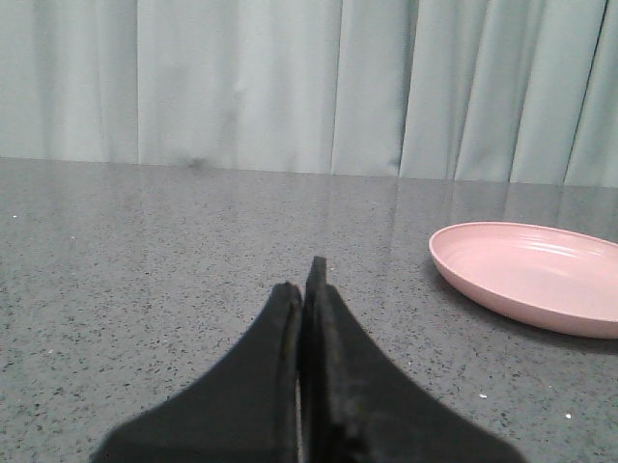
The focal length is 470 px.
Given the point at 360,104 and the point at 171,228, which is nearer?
the point at 171,228

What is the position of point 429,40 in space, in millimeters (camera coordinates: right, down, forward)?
(183, -260, 732)

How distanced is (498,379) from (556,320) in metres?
0.07

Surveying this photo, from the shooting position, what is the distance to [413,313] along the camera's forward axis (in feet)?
1.17

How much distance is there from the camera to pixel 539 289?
0.40m

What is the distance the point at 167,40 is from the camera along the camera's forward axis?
0.73m

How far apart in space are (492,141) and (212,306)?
616mm

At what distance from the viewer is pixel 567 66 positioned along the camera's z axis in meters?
0.76

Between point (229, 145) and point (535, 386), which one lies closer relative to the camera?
point (535, 386)

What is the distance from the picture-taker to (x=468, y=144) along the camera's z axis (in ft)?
2.60

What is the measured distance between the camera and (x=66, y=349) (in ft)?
0.95

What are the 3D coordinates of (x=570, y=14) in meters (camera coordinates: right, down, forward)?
(0.401, -0.301, 0.735)

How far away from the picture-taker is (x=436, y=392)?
268 millimetres

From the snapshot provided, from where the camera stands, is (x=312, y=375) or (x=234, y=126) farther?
(x=234, y=126)

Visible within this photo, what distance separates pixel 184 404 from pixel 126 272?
1.192ft

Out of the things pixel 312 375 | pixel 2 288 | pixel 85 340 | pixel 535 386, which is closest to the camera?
pixel 312 375

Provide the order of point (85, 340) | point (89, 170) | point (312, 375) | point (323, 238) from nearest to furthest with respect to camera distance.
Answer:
point (312, 375) < point (85, 340) < point (323, 238) < point (89, 170)

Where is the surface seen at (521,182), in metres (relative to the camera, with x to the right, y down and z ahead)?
(0.364, -0.047, 0.818)

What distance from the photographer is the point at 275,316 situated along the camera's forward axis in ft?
0.33

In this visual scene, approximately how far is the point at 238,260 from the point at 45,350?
0.18 m

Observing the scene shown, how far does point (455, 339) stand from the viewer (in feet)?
1.06

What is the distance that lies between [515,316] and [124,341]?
0.863 feet

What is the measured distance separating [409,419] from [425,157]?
763mm
